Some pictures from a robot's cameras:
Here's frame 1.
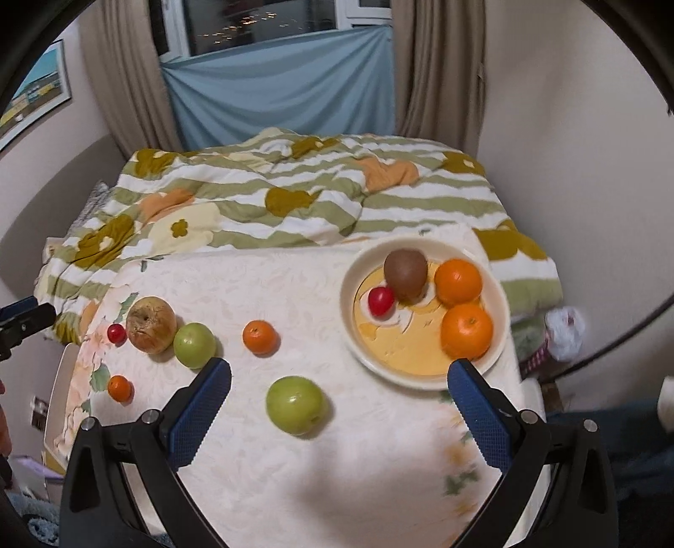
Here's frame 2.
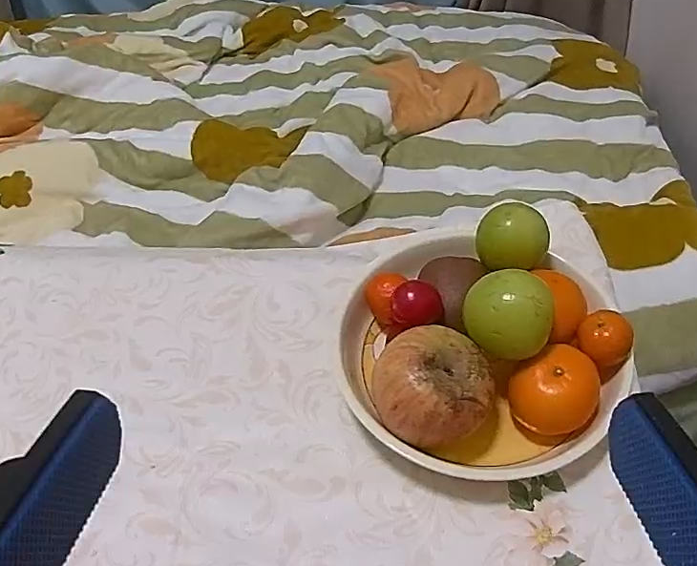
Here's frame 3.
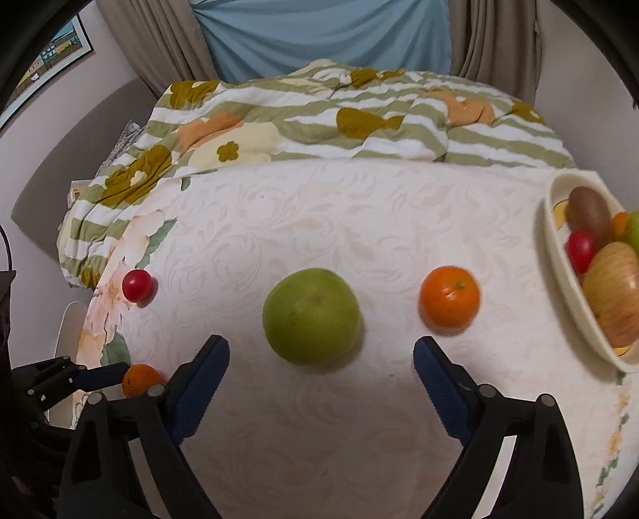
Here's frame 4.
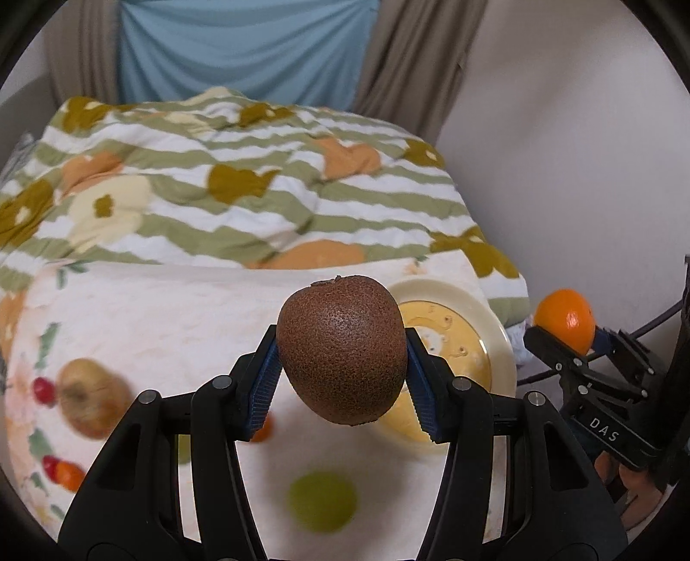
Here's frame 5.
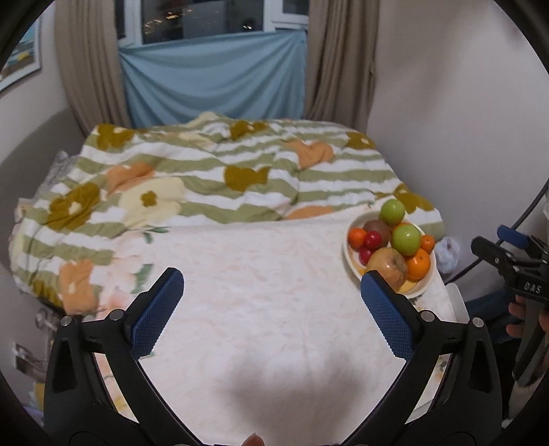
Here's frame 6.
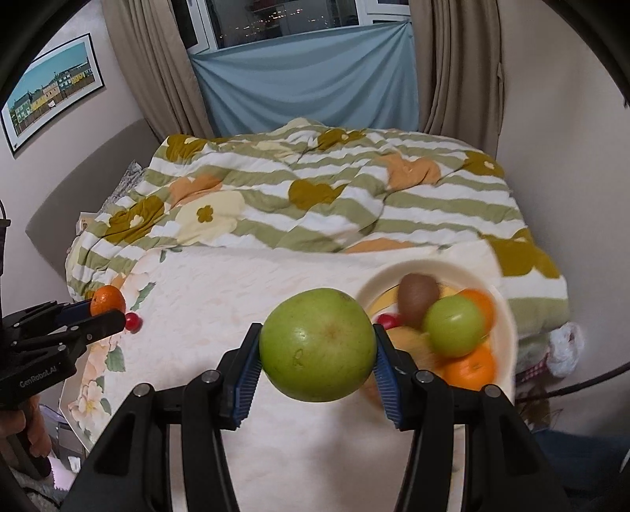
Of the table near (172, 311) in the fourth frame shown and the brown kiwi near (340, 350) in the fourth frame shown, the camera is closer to the brown kiwi.
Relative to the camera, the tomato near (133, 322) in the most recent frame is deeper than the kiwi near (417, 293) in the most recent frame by seven centimetres.
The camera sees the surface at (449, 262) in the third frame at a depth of fifteen centimetres.
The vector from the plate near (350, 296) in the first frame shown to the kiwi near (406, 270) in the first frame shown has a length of seven centimetres.
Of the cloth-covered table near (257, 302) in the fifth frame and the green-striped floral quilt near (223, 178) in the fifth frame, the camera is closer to the cloth-covered table.
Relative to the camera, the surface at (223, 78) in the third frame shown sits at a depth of one hundred five centimetres.
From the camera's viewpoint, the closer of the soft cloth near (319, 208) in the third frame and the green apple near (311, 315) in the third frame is the green apple.
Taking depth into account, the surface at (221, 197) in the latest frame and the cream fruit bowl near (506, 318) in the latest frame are eighty-three centimetres apart.
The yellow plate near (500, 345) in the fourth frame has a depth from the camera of twenty-six centimetres.
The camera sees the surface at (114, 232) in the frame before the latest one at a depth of sixty centimetres.
